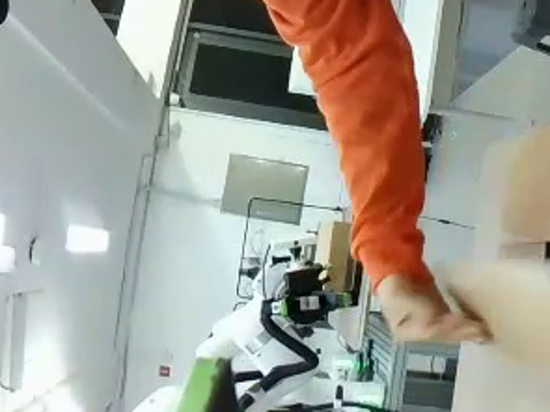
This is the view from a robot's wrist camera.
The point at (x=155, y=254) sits 5.53 m from the camera.
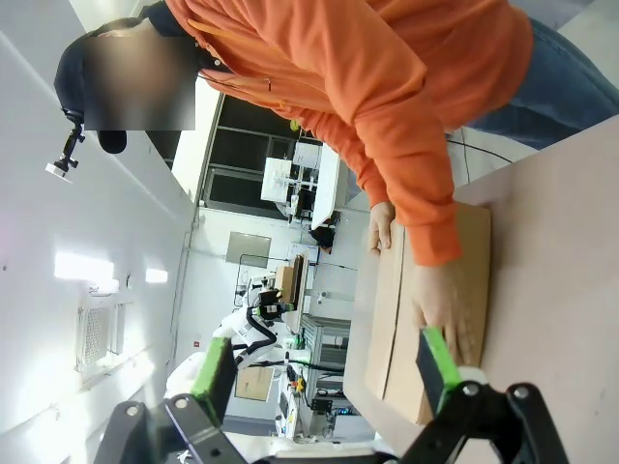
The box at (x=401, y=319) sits 0.59 m from the camera.
